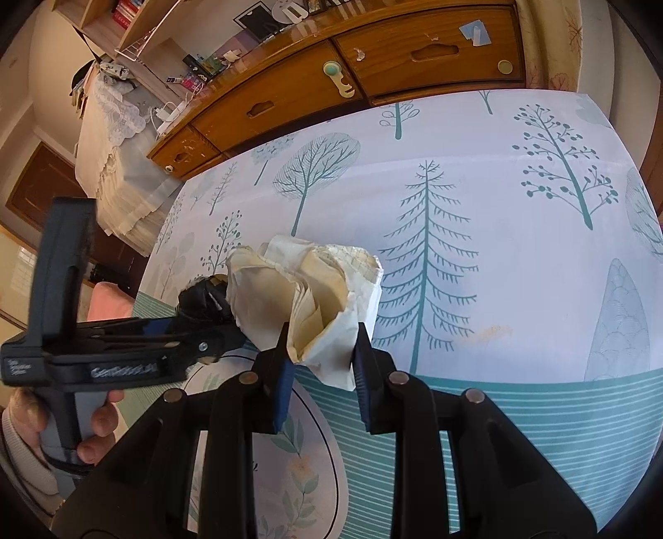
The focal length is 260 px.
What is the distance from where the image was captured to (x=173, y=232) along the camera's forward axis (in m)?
0.38

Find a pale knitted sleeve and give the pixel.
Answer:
(17, 452)

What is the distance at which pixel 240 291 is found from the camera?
0.13 m

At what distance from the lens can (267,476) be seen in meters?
0.13

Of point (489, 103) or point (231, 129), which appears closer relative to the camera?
point (489, 103)

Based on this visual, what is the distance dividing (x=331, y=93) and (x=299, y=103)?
8.1cm

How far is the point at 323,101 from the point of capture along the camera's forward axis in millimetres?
475

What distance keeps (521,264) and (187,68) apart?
1.36m

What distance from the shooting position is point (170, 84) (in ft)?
2.58

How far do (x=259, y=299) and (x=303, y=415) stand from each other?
8.2 cm

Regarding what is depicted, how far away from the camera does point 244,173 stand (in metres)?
0.32

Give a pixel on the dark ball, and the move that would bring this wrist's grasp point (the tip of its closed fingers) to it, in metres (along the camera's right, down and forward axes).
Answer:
(201, 297), offset (-0.075, -0.015, 0.011)

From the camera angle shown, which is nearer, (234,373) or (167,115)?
(234,373)

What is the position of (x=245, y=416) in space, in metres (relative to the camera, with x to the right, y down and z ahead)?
(-0.023, 0.044, 0.060)

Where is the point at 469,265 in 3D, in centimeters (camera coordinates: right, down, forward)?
(8.2, 0.2, 12.8)

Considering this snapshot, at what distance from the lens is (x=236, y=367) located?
0.598 feet

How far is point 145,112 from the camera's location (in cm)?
79.2

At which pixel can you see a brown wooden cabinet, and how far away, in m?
(373, 62), 0.359 m

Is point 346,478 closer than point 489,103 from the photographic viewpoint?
Yes

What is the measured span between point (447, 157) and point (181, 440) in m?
0.22
